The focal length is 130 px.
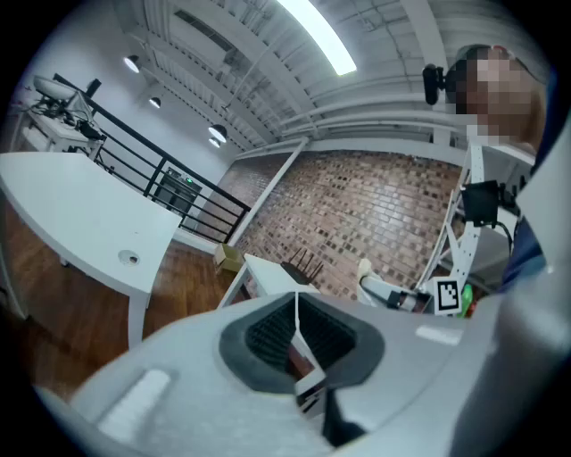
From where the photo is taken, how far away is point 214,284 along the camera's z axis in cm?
137.8

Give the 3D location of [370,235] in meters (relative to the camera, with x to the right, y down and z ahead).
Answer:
(0.649, 0.068, 1.002)

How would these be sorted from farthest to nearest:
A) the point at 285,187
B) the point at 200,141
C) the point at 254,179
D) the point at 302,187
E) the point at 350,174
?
1. the point at 200,141
2. the point at 254,179
3. the point at 285,187
4. the point at 302,187
5. the point at 350,174

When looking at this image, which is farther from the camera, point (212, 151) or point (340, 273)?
point (212, 151)

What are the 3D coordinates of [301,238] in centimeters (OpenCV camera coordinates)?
(11.2, 12.7, 142.2)

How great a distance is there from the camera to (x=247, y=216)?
2015 millimetres

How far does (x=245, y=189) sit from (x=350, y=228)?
265.2 centimetres

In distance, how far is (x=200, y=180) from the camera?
1.555 m

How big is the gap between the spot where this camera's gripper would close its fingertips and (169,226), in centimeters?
70.0

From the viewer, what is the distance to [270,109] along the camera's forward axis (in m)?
2.116

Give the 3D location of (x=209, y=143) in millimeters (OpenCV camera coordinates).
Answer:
(-3008, -3096, 4090)

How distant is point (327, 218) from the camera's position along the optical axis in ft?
4.373

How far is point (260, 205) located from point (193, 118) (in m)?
4.676

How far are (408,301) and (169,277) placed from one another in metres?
1.620

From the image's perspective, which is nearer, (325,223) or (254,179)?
(325,223)

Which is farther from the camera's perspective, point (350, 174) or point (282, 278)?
point (350, 174)

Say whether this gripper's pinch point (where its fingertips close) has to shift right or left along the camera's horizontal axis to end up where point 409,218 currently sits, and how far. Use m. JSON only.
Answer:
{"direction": "right", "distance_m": 0.919}

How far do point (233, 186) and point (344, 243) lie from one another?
3.729 m

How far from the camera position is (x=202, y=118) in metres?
3.530

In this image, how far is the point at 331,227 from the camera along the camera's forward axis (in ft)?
4.152

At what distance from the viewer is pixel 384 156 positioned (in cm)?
119.3

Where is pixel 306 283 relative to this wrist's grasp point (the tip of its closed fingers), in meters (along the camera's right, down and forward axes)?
(0.117, 0.391, 0.899)

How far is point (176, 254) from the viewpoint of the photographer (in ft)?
4.418

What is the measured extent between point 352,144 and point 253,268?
1897 mm

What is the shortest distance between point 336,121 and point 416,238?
1.645m

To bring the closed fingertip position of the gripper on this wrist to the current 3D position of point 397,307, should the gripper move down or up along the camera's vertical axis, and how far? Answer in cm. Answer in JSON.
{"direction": "down", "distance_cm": 6.9}

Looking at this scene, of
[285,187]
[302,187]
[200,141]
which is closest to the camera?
[302,187]
